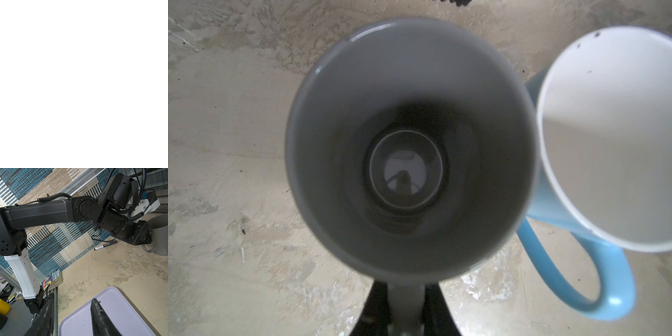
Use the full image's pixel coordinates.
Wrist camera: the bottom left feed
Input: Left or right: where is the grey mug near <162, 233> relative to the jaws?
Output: right
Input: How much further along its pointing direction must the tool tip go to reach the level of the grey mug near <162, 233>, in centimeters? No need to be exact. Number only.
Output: 22
